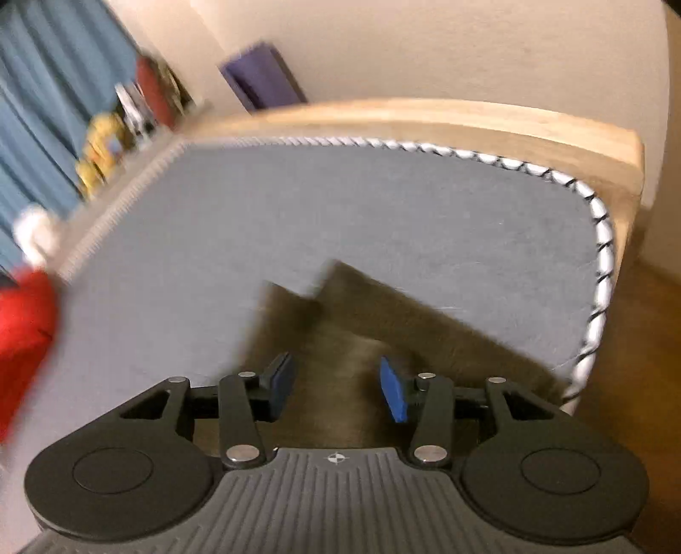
From where this photo was taken, how far away is the brown corduroy pants near (383,324)? Give it in inches.
=> 12.3 inches
What's the z-distance of pixel (503,414) from the camera? Give it in inches.
=> 2.7 inches
distance camera pixel (467,151)
Give it in inches.
=> 15.6 inches
From the camera, how far is pixel (553,373)? Give it in inches.
=> 8.5 inches
Judging from the image, how far is the grey mattress near (341,213) from the brown corduroy pants near (383,324)? Give it in inches.
=> 8.0 inches
how far between pixel (374,537) and pixel (576,227)
Give it in inches.
=> 14.3 inches
Work out whether pixel (576,227) or the grey mattress near (341,213) is the more distant one.
=> the grey mattress near (341,213)
